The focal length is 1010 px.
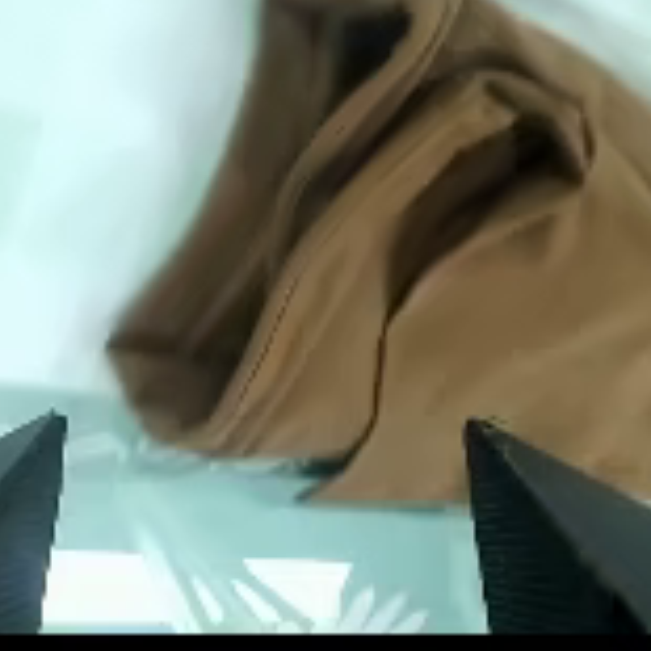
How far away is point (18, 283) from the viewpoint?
0.274m

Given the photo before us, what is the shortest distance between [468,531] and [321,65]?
0.228 metres

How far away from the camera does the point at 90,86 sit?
26.2cm

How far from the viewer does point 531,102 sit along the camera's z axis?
1.076 feet

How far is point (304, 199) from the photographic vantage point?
0.312m

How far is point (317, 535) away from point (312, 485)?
0.083ft

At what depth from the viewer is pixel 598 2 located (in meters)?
0.354

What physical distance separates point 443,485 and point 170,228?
175 mm

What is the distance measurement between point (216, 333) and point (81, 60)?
0.097 meters

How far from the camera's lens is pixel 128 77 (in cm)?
26.7

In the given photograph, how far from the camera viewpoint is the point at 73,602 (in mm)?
332

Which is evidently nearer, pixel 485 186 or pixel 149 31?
pixel 149 31

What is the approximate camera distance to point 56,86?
257 millimetres

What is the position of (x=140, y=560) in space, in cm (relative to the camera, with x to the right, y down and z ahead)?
(-6.3, 8.0, 34.2)

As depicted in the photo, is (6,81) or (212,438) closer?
(6,81)

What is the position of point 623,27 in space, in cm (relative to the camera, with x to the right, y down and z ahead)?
(10.8, -10.8, 36.7)

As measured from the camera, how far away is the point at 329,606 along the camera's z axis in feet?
1.344

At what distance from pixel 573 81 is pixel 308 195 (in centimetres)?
10.4

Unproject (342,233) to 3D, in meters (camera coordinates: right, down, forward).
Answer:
(0.005, -0.029, 0.316)

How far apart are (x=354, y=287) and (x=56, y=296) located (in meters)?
0.100

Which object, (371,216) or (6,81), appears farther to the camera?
(371,216)
